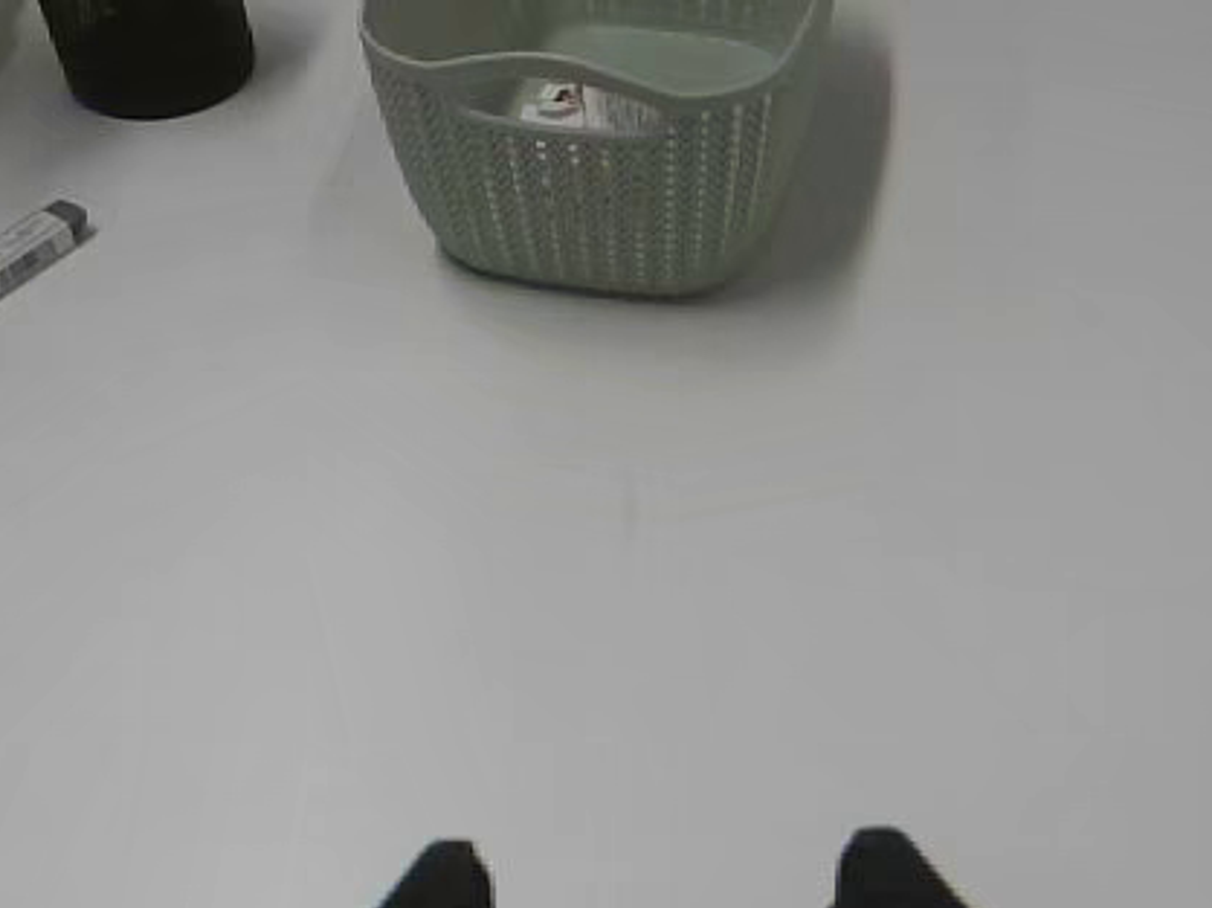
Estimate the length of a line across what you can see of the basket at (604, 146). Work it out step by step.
Physical span ≈ 13.5 cm
Edges: (395, 147), (798, 147)
Span in the image = 798 − 395 = 403 px
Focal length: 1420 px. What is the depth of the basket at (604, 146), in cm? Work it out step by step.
Distance from the camera = focal length × physical span ÷ span in the image = 1420 × 13.5 ÷ 403 = 47.6 cm
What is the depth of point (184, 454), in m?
0.466
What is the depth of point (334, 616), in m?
0.425
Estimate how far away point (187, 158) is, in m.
0.562
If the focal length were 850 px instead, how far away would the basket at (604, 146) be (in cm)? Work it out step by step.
Distance from the camera = focal length × physical span ÷ span in the image = 850 × 13.5 ÷ 403 = 28.5 cm
